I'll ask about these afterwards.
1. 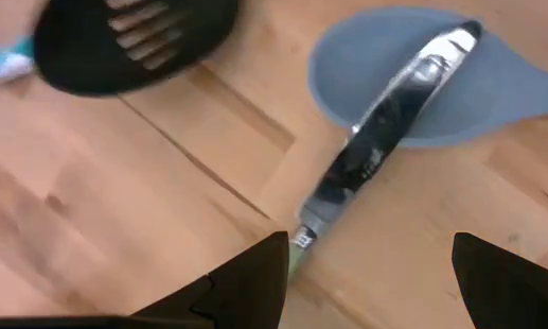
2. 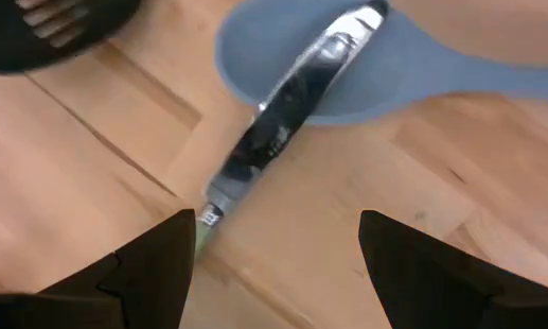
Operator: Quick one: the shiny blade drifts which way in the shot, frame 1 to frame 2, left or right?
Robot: left
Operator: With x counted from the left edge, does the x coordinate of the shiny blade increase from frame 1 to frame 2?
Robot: no
